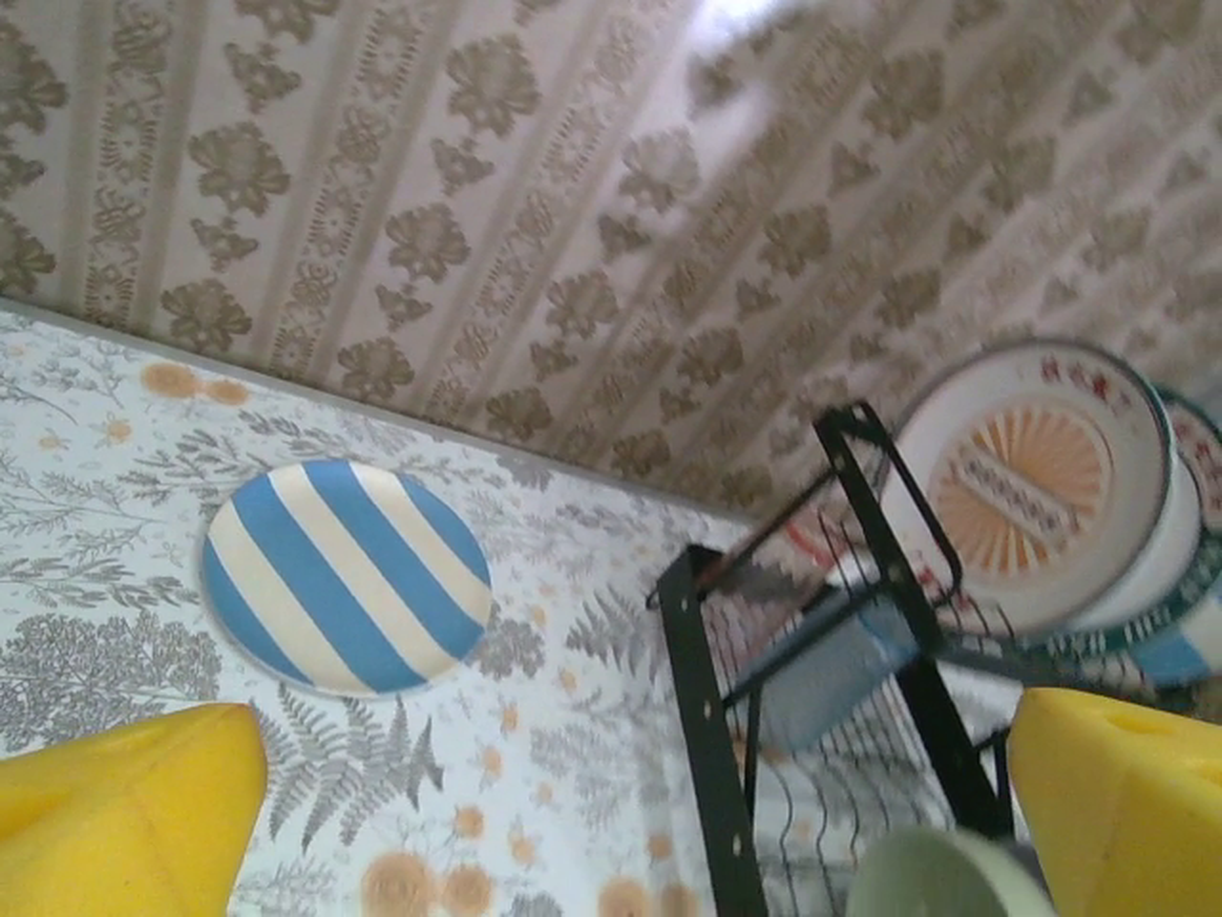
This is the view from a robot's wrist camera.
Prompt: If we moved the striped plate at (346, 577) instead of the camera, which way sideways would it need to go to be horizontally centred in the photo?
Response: right

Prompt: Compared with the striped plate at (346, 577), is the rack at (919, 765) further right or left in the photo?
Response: right

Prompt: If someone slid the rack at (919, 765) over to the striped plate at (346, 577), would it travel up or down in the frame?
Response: up

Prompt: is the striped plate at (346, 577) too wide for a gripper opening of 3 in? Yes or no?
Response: yes

